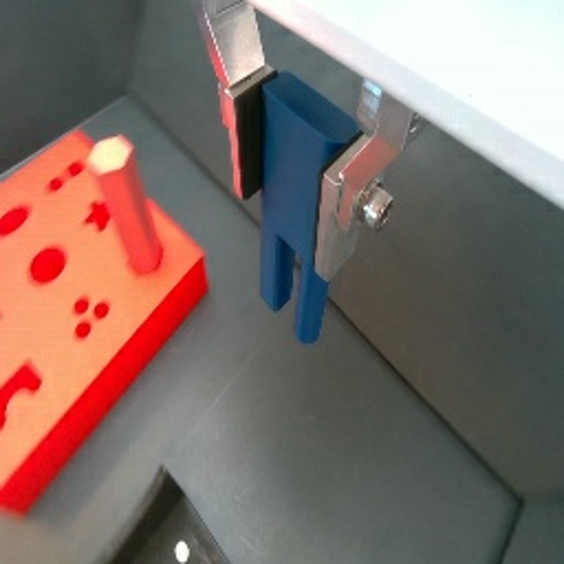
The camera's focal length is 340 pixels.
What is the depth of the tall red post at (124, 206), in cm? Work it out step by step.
Actual span ≈ 2.9 cm
Opposite edges: (110, 213), (144, 198)
Span in pixels = √((144 − 110)² + (213 − 198)²) = 37 px
Distance = focal length × actual span ÷ span in pixels = 340 × 2.9 ÷ 37 = 26.6 cm
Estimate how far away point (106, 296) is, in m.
0.328
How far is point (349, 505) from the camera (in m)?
0.303
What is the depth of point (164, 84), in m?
0.502
